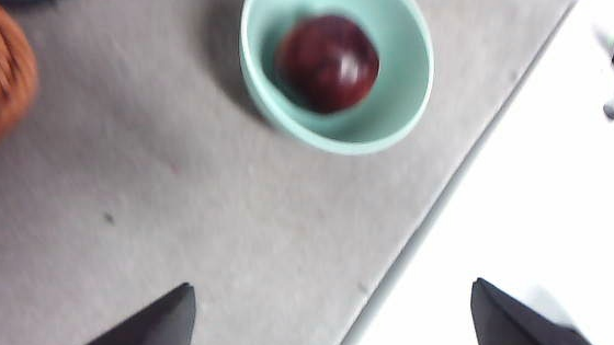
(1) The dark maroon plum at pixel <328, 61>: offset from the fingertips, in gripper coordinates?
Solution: left: 0.2 in, up: 1.3 in, forward: 7.0 in
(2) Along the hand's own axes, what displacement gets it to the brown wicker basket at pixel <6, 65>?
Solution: left: 5.4 in, up: 1.6 in, forward: 4.1 in
